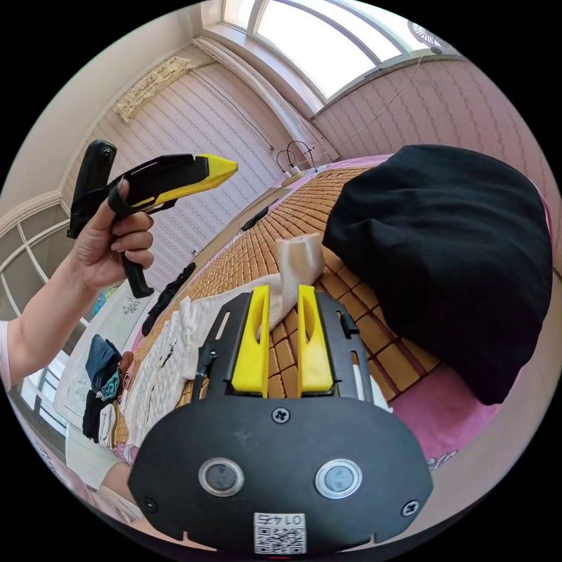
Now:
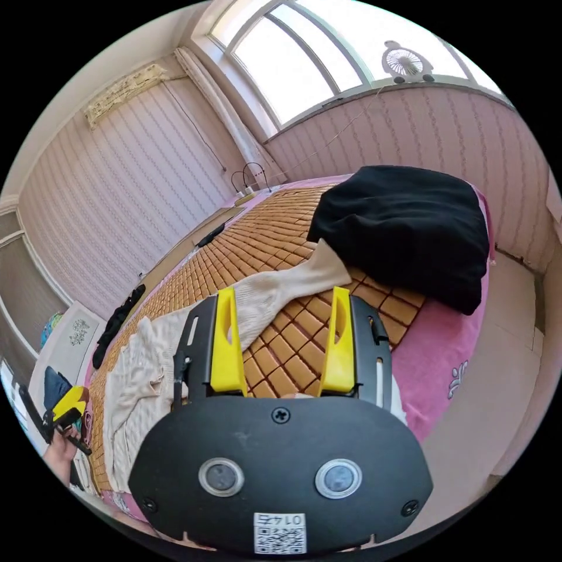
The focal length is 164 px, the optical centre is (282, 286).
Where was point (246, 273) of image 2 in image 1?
[269, 269]
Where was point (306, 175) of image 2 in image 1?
[358, 152]
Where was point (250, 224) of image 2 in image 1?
[289, 210]
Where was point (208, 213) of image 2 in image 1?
[259, 193]
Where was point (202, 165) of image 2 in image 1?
[249, 146]
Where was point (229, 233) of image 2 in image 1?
[269, 219]
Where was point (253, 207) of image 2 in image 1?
[297, 189]
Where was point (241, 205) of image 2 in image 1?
[287, 186]
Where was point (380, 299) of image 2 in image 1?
[382, 344]
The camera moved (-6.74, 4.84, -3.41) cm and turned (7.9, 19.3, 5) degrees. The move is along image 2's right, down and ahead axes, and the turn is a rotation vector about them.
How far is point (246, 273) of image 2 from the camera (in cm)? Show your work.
Match in image 1: (269, 269)
Lens distortion: small
With the camera's turn undone = (269, 269) rotated by (-7.9, -19.3, -5) degrees = (209, 295)
Shift in x = 209 - 246 = -37 px
Pixels from centre = 209 - 282 = -73 px
Depth = (focal length * move right - pixels from centre * move ahead) / shift = (164 * (-6.74) - (-73) * (-3.41)) / (-37) = (-1105.36 - 248.93) / (-37) = -1354.29 / (-37) = 36.6 cm
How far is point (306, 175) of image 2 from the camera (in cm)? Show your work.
Match in image 1: (358, 152)
Lens distortion: too large to triangulate
Depth by eye: about 119.3 cm
